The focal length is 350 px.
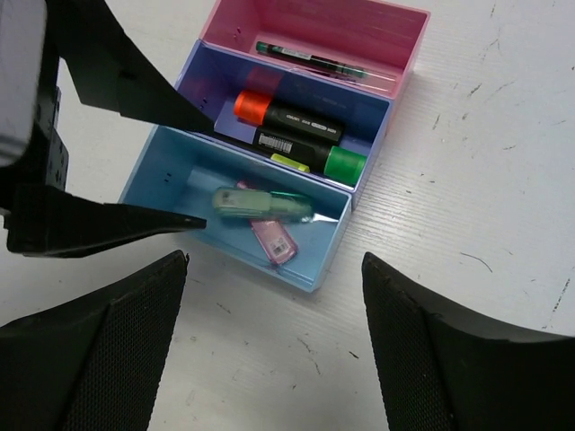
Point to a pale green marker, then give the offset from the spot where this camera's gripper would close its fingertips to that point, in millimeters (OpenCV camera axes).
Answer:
[260, 204], offset (-17, -31, 152)

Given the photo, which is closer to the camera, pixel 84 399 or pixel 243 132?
pixel 84 399

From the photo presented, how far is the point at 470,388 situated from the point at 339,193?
19.4cm

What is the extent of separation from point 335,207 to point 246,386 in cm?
17.5

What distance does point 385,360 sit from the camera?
0.373 feet

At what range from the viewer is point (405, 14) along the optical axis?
264 mm

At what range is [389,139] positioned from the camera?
0.318m

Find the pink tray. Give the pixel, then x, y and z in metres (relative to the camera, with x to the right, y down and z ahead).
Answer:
(359, 27), at (0.062, -0.166, 0.299)

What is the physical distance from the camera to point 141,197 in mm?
291

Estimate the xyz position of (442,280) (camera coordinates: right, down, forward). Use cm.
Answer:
(12.9, 5.0, 29.2)

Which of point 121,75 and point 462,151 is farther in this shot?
point 462,151

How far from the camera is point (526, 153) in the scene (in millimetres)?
296

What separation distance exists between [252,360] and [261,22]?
12.76 inches

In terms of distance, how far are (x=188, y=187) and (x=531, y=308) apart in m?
0.316

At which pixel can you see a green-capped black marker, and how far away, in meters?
(310, 153), 0.309 meters

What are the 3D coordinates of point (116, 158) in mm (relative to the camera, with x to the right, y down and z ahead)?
(-180, -65, 367)

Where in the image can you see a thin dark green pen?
(310, 59)

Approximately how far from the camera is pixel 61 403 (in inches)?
2.70

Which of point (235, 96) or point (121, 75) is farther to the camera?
point (235, 96)

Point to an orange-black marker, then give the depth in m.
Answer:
(278, 113), 0.320 m

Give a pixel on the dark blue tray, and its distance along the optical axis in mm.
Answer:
(211, 86), 320 mm

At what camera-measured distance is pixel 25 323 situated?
74 millimetres

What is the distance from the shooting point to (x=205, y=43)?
285 mm
